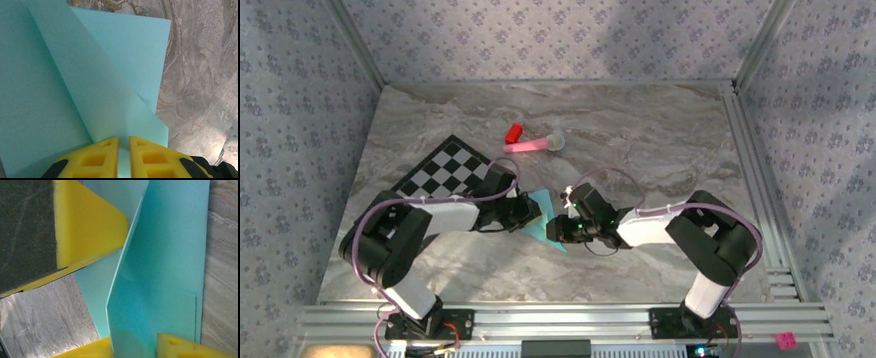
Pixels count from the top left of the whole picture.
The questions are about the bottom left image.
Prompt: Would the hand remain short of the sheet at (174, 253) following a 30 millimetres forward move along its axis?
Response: no

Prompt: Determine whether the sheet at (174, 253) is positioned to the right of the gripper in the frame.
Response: yes

